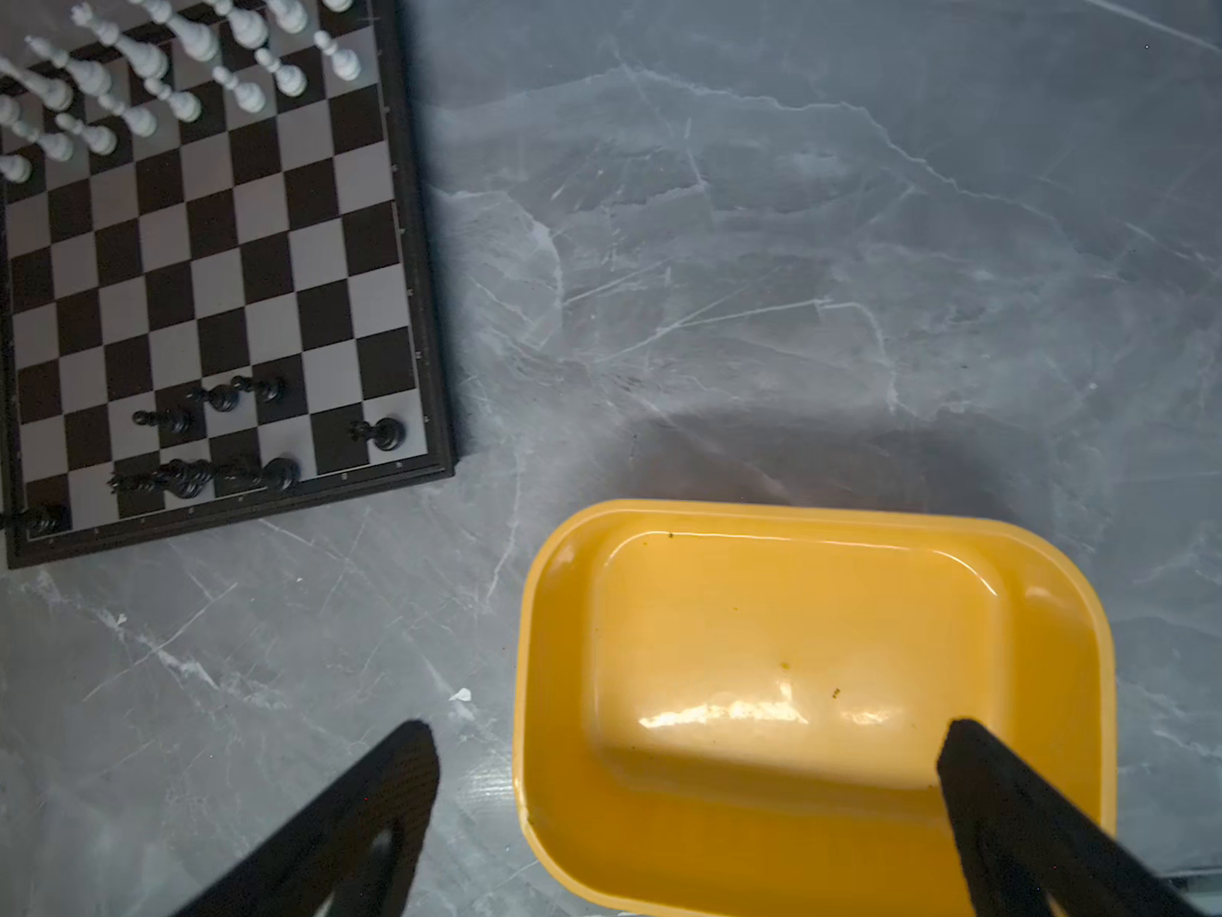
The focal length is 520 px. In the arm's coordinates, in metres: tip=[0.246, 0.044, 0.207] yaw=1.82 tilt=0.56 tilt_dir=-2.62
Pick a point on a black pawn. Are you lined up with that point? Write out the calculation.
Black pawn: at (175, 420)
Where the gripper would land: (741, 575)
Gap right in the picture ≈ -0.337 m
Gap up in the picture ≈ 0.085 m
Picture right, in the arm's axes = (cos(yaw), sin(yaw)) = (cos(1.82), sin(1.82)) = (-0.247, 0.969)
Picture up, in the arm's axes = (-sin(yaw), cos(yaw)) = (-0.969, -0.247)
Move = gap right · picture right + gap up · picture up = -0.337 · (-0.247, 0.969) + 0.085 · (-0.969, -0.247) = (0.001, -0.348) m
Goal = tip + move = (0.246, 0.044) + (0.001, -0.348) = (0.247, -0.304) m
Length of the move = √(0.001² + (-0.348)²) = 0.348 m
Lined up (within 0.02 m)? 0.348 ≥ 0.02, so no
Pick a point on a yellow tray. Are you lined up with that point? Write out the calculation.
Yellow tray: at (758, 655)
Where the gripper would land: (741, 575)
Gap right in the picture ≈ 0.009 m
Gap up in the picture ≈ -0.041 m
Picture right, in the arm's axes = (cos(yaw), sin(yaw)) = (cos(1.82), sin(1.82)) = (-0.247, 0.969)
Picture up, in the arm's axes = (-sin(yaw), cos(yaw)) = (-0.969, -0.247)
Move = gap right · picture right + gap up · picture up = 0.009 · (-0.247, 0.969) + (-0.041) · (-0.969, -0.247) = (0.038, 0.019) m
Goal = tip + move = (0.246, 0.044) + (0.038, 0.019) = (0.284, 0.063) m
Length of the move = √(0.038² + 0.019²) = 0.042 m
Lined up (within 0.02 m)? 0.042 ≥ 0.02, so no
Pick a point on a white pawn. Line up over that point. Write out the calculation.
White pawn: at (345, 59)
Where the gripper would land: (741, 575)
Gap right in the picture ≈ -0.229 m
Gap up in the picture ≈ 0.285 m
Picture right, in the arm's axes = (cos(yaw), sin(yaw)) = (cos(1.82), sin(1.82)) = (-0.247, 0.969)
Picture up, in the arm's axes = (-sin(yaw), cos(yaw)) = (-0.969, -0.247)
Move = gap right · picture right + gap up · picture up = -0.229 · (-0.247, 0.969) + 0.285 · (-0.969, -0.247) = (-0.220, -0.292) m
Goal = tip + move = (0.246, 0.044) + (-0.220, -0.292) = (0.026, -0.248) m
Length of the move = √((-0.220)² + (-0.292)²) = 0.366 m
Lined up to begin with (within 0.02 m)? 0.366 ≥ 0.02, so no
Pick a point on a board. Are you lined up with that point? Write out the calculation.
Board: at (190, 259)
Where the gripper would land: (741, 575)
Gap right in the picture ≈ -0.343 m
Gap up in the picture ≈ 0.182 m
Picture right, in the arm's axes = (cos(yaw), sin(yaw)) = (cos(1.82), sin(1.82)) = (-0.247, 0.969)
Picture up, in the arm's axes = (-sin(yaw), cos(yaw)) = (-0.969, -0.247)
Move = gap right · picture right + gap up · picture up = -0.343 · (-0.247, 0.969) + 0.182 · (-0.969, -0.247) = (-0.092, -0.377) m
Goal = tip + move = (0.246, 0.044) + (-0.092, -0.377) = (0.154, -0.333) m
Length of the move = √((-0.092)² + (-0.377)²) = 0.388 m
Lined up (within 0.02 m)? 0.388 ≥ 0.02, so no
